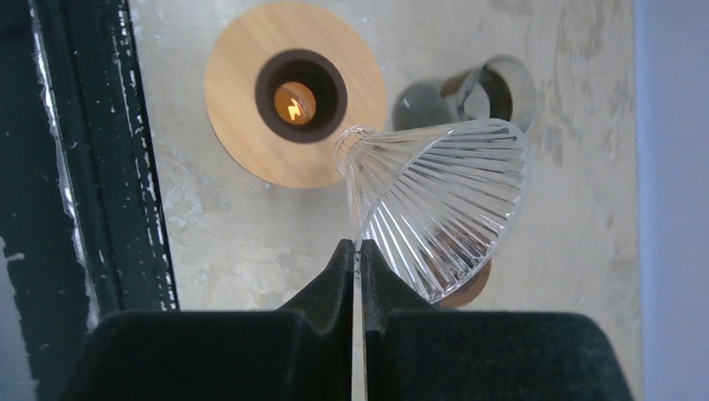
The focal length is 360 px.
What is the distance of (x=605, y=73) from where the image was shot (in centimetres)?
56.0

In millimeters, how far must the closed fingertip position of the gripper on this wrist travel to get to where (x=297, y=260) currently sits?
250

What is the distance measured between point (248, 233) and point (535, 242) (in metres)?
0.398

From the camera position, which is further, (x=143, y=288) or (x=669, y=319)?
(x=669, y=319)

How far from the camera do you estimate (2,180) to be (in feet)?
0.926

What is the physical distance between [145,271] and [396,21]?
371 millimetres

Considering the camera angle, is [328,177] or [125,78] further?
[125,78]

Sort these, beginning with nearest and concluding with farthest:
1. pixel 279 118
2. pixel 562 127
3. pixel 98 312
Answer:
pixel 279 118 < pixel 98 312 < pixel 562 127

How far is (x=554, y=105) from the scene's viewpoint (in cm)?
52.1

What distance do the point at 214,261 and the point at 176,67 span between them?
185 mm

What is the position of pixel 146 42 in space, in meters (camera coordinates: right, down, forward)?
(-0.192, -0.147, 0.321)

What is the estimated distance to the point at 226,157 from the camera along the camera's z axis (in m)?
0.353

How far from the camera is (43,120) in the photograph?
0.952 ft

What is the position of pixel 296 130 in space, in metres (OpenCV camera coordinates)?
(-0.043, -0.050, 0.239)

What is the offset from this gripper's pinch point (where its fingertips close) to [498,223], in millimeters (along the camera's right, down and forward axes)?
(66, -7, 19)

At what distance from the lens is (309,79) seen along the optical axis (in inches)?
9.89

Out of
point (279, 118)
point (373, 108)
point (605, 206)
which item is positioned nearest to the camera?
point (279, 118)

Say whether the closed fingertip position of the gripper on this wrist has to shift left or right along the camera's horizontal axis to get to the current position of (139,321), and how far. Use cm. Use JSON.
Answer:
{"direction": "left", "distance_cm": 1.9}

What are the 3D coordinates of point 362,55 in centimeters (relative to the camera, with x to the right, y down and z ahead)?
(0.1, -10.5, 25.1)

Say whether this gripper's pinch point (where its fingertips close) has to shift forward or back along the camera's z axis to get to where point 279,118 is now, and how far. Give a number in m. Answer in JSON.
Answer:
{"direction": "forward", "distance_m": 0.086}

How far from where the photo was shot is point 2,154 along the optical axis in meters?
0.281

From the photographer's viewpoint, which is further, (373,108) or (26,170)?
(26,170)

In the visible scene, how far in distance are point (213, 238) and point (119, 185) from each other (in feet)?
0.305

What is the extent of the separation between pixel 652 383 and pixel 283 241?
0.729m

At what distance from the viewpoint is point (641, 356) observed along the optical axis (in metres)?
0.645

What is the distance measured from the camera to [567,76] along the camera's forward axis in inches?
20.77

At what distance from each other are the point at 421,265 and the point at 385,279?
0.076 meters
